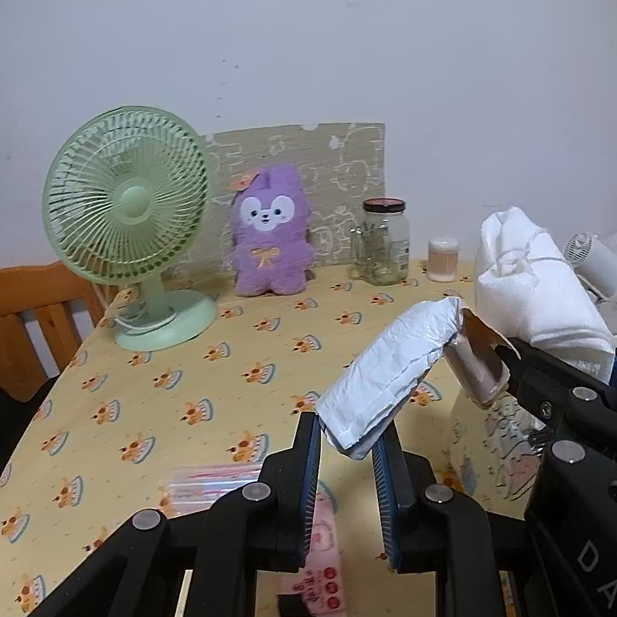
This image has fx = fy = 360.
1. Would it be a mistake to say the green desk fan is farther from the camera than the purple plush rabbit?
Yes
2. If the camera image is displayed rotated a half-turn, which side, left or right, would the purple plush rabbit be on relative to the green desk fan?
Left
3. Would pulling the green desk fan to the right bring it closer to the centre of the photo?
Yes
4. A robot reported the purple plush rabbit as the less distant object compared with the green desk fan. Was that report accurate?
No
